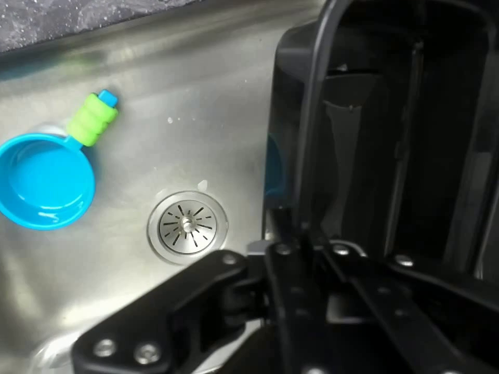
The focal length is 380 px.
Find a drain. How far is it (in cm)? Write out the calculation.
Location: (188, 219)
Opposite edges: (151, 242), (221, 208)
Size in the image = √((221 - 151)² + (242 - 208)²) = 78 px
Real size ≈ 11.2 cm
Depth = focal length · real size / size in the image = 380 · 11.2 / 78 = 54.6 cm
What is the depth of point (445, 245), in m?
0.214
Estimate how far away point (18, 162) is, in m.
0.465
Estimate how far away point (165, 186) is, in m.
0.522
